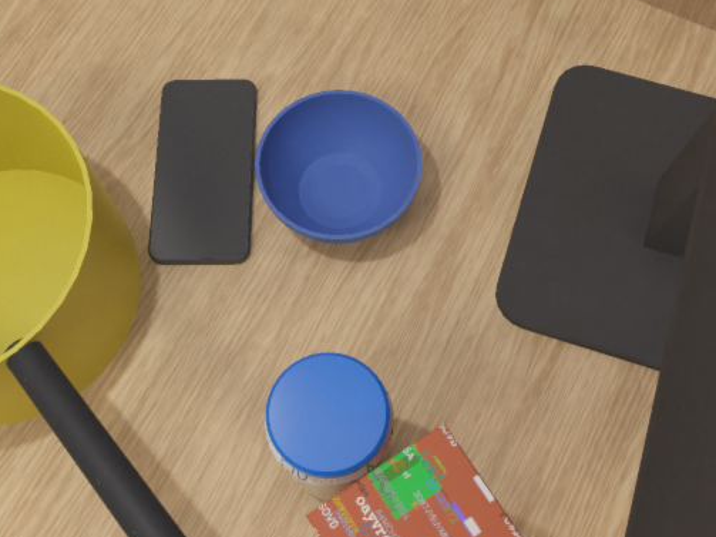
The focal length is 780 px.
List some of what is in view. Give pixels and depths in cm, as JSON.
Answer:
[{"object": "bowl", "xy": [338, 165], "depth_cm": 58.8}, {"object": "jar", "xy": [329, 422], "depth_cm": 38.0}]

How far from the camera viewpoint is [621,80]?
0.605 meters

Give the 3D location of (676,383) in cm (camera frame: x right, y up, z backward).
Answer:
(14.7, -5.3, -35.9)

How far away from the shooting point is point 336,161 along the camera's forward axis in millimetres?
589

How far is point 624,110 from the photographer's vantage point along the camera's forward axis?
59.6cm

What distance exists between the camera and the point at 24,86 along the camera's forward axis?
2.030 feet

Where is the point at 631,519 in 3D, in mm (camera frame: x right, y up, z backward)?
(128, -117, -364)

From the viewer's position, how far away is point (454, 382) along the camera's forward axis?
1.753 ft

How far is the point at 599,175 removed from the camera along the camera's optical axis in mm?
577

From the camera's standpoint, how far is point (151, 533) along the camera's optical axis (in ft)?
1.211

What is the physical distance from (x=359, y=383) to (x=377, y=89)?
302 millimetres

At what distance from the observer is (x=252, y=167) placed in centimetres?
58.5
